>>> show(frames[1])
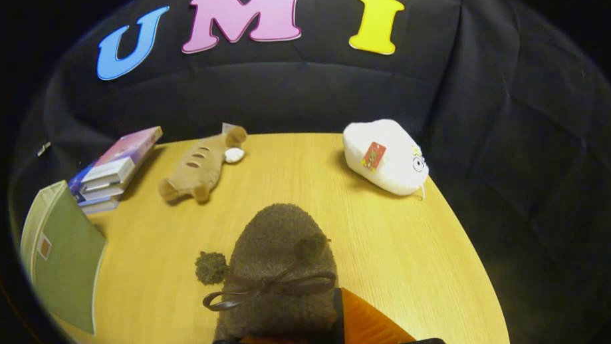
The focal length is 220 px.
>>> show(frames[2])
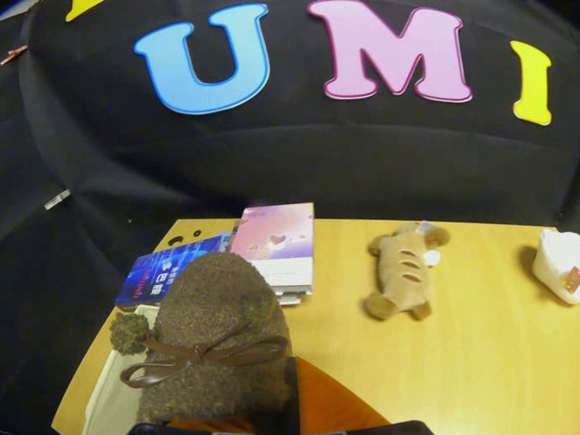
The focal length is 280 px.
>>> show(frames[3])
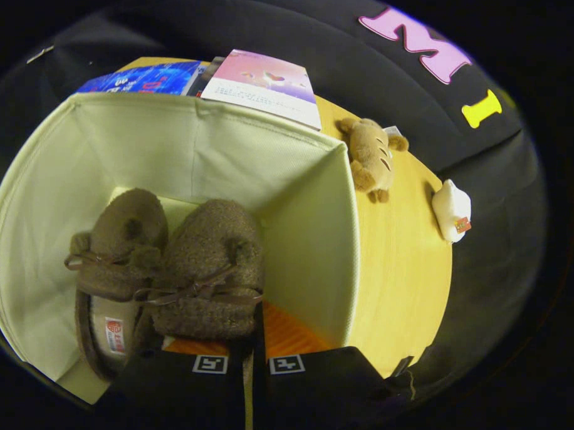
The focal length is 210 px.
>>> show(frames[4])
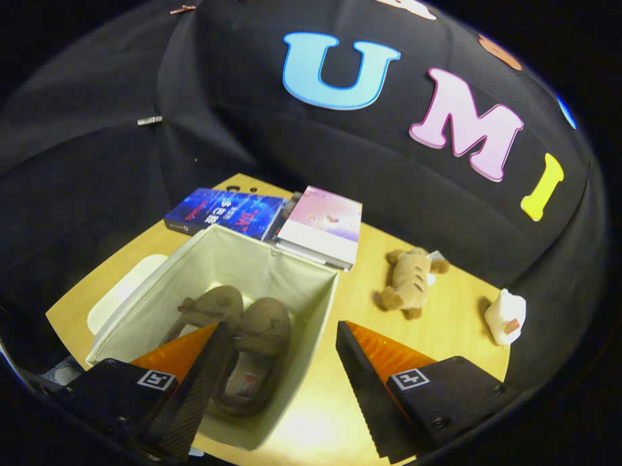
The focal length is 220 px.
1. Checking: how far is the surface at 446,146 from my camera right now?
52 centimetres.
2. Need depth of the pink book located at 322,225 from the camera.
48 centimetres.
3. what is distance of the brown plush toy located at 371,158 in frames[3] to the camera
34 centimetres.
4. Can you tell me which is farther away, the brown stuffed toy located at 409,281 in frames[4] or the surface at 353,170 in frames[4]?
The surface at 353,170 in frames[4].
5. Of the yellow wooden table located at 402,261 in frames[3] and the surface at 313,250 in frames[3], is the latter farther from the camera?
No.
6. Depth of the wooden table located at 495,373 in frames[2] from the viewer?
28 centimetres.
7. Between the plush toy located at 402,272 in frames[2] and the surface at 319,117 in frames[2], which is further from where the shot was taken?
The surface at 319,117 in frames[2].
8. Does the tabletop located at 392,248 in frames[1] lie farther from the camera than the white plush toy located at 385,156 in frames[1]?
No.
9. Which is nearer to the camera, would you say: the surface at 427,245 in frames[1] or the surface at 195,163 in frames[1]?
The surface at 427,245 in frames[1].
